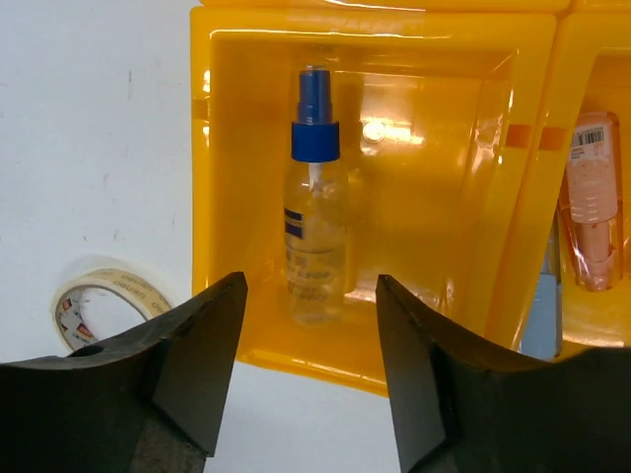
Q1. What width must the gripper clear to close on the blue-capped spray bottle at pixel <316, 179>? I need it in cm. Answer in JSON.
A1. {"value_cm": 3.0}

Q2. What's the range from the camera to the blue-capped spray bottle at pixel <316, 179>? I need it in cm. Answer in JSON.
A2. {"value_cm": 17.6}

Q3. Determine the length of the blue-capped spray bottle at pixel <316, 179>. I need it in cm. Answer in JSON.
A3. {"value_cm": 12.6}

